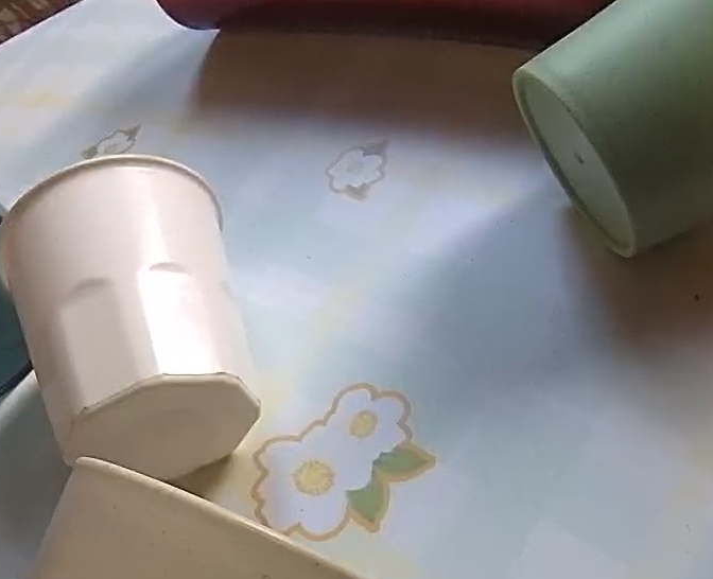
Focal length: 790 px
- distance from camera to point (290, 370): 215 mm
- front-most of the flowered tablecloth at (594, 422), point (306, 148): the flowered tablecloth at (594, 422)
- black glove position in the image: not in the image
- z offset point (570, 4) from the white cup at (137, 316): 57 mm
- depth to point (651, 574): 154 mm
